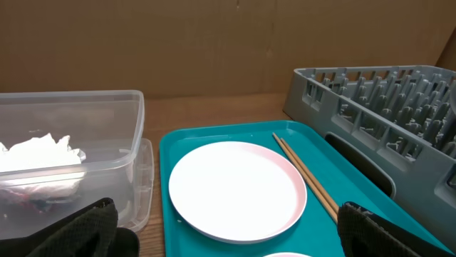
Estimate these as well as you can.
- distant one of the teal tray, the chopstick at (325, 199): The chopstick.
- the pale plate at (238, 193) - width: 18.2 cm.
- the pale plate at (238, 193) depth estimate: 32.3 cm.
